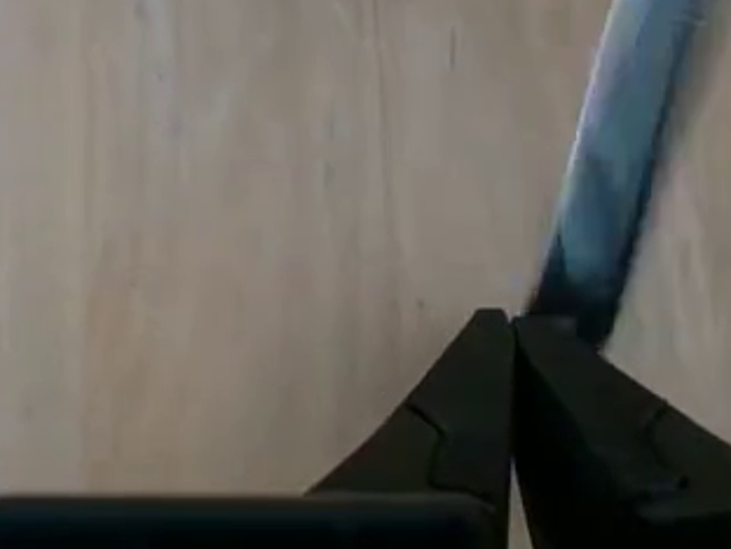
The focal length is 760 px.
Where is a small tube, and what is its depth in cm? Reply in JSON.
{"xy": [633, 113], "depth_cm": 11.7}
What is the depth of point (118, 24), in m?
0.124
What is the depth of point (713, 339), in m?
0.112
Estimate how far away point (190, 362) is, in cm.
11.2
